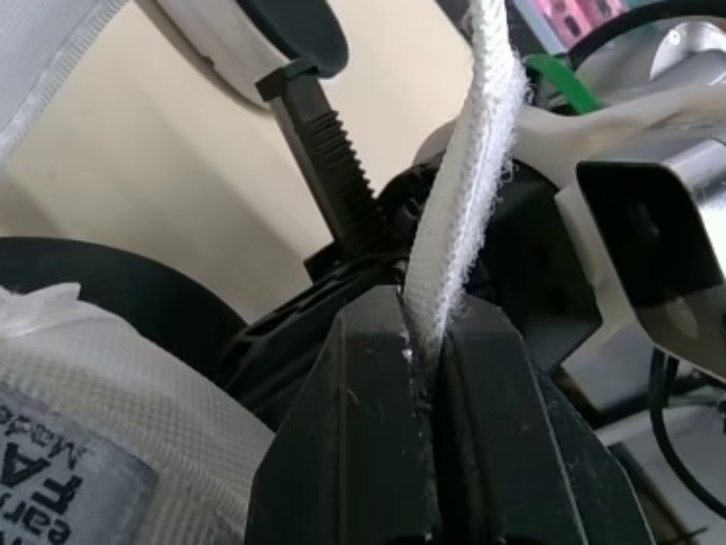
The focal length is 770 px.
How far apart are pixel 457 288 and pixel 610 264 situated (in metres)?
0.08

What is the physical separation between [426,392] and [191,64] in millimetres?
221

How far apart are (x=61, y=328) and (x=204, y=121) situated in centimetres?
17.3

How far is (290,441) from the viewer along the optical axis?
67 millimetres

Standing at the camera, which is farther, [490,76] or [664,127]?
[664,127]

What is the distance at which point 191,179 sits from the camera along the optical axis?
238 millimetres

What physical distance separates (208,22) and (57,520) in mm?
228

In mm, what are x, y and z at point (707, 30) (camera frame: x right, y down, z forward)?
(98, -69, 216)

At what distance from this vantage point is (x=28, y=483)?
68mm

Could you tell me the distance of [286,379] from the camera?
0.14 meters

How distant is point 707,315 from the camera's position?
120 mm

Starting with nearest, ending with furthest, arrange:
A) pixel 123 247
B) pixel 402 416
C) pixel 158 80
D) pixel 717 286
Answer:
pixel 402 416, pixel 717 286, pixel 123 247, pixel 158 80

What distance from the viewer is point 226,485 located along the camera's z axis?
9.1 cm

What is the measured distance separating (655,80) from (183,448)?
163mm

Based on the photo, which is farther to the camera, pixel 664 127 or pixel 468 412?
pixel 664 127

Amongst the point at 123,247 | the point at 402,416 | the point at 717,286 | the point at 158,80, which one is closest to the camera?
the point at 402,416

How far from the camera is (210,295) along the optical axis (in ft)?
0.63

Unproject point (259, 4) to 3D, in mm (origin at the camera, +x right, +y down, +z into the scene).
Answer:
(-37, -95, 268)

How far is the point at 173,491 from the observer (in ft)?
0.27

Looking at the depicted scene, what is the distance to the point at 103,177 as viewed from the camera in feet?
0.67

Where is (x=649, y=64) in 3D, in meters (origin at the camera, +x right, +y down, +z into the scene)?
(0.077, -0.056, 0.205)

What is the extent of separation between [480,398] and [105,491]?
0.121 feet

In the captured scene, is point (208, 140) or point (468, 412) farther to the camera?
point (208, 140)
